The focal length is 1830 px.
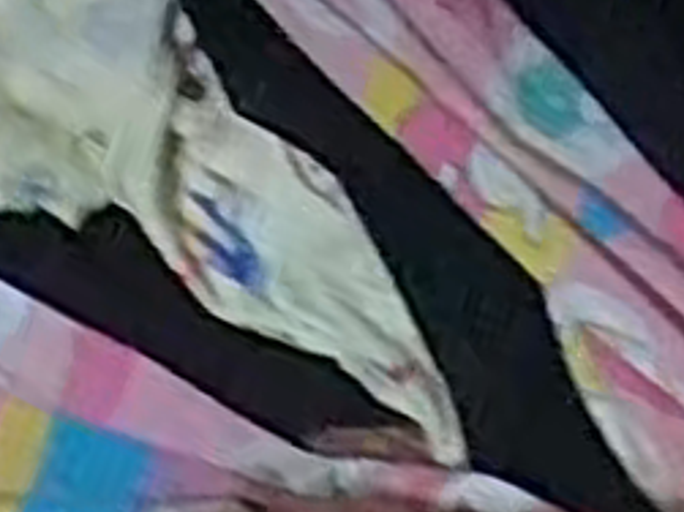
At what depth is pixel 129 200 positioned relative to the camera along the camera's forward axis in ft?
1.939

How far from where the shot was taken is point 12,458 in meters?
0.569

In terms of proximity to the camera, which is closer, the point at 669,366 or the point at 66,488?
the point at 669,366

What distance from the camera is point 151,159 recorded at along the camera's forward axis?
0.588m

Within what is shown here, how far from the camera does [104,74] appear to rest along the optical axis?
59.3 cm

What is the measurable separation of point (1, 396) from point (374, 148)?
0.142m

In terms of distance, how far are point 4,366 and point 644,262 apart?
20.9 centimetres

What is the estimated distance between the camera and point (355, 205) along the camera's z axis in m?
0.564

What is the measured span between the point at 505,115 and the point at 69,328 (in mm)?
160

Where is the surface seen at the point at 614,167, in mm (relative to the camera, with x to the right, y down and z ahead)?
(80, -26, 533)

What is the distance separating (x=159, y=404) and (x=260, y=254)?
5.6 cm

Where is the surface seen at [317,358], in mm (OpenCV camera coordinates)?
(-7, 32, 584)

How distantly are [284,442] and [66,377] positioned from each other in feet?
0.238

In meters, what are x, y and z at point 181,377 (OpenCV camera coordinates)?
(-0.051, 0.038, 0.593)

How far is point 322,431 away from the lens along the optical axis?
588 mm

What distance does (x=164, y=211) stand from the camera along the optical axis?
0.589 meters

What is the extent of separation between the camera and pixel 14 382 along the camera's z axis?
0.590m

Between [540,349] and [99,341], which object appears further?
[99,341]

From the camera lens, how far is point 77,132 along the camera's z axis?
0.598 m

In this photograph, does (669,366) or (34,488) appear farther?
(34,488)

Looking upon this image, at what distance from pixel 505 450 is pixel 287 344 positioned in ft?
0.269
